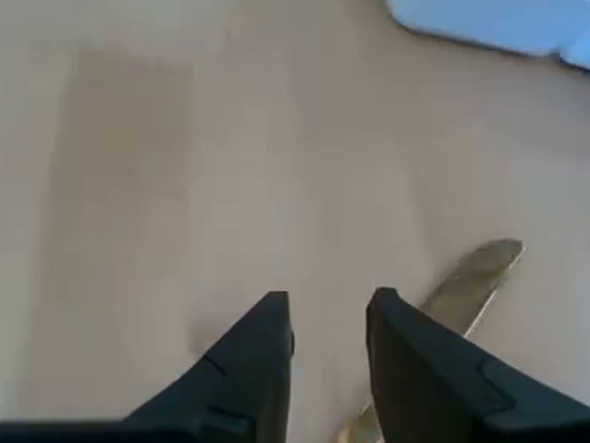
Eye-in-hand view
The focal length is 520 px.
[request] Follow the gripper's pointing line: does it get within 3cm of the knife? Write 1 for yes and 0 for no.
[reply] 0
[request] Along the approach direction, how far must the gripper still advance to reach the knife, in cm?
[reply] About 7.8cm.
